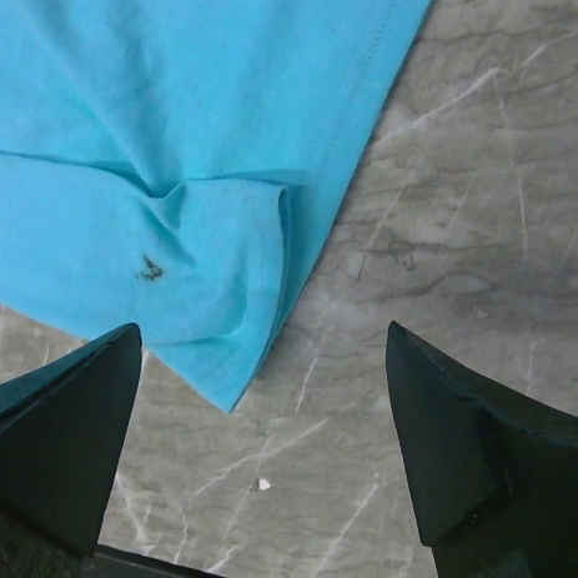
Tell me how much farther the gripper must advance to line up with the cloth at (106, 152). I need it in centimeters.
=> 9.3 cm
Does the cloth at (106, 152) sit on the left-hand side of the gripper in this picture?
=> Yes
